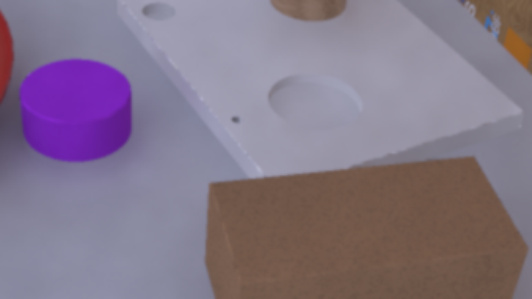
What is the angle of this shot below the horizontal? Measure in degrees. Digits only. 39
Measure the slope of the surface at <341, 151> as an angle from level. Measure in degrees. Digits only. 0
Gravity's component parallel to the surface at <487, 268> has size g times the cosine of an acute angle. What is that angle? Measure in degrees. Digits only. 0
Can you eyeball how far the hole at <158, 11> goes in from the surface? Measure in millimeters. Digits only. 7
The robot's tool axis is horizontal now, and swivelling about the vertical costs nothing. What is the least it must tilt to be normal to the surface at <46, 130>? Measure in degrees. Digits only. 0
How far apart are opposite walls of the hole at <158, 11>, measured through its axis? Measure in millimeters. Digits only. 20
